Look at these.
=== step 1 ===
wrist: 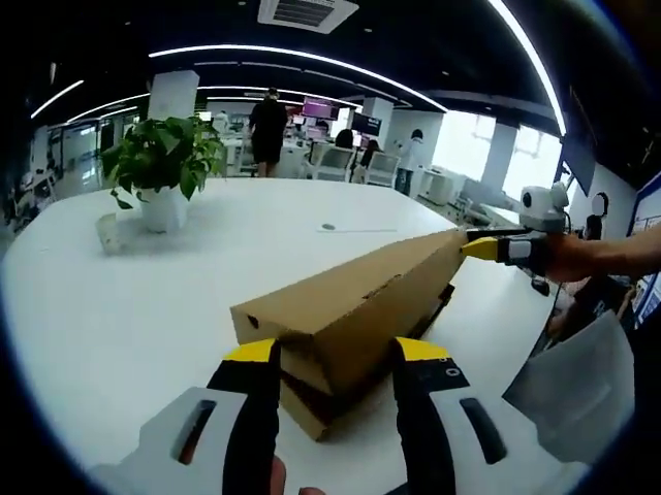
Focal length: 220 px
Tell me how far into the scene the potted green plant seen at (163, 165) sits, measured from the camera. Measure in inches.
13.2 inches.
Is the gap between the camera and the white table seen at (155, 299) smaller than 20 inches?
Yes.
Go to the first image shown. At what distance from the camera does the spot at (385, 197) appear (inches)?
43.7 inches.
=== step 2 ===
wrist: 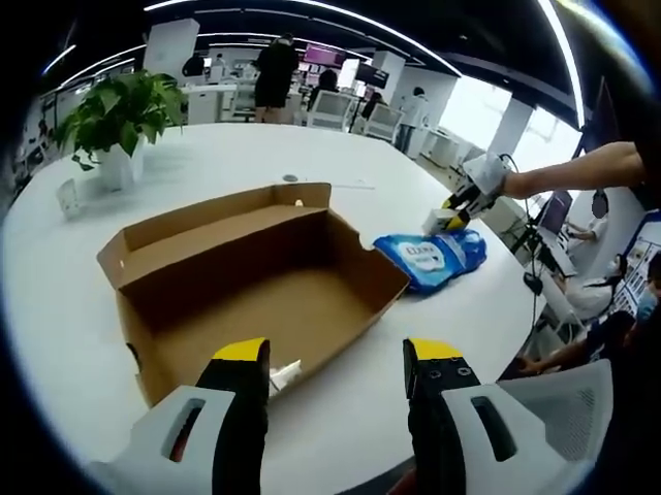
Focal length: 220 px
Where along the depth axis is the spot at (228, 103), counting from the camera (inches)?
91.2 inches.
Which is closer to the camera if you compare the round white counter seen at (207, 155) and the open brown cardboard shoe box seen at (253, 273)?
The open brown cardboard shoe box.
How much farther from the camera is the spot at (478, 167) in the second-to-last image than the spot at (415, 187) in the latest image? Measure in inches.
142.8 inches.
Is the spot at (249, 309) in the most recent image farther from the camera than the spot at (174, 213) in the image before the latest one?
No.
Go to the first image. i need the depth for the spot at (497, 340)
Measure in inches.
12.9 inches.
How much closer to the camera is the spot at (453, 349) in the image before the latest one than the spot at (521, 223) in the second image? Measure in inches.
63.4 inches.
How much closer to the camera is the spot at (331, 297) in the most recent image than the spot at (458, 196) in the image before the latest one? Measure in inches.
168.4 inches.
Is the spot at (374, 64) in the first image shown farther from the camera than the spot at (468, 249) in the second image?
Yes.
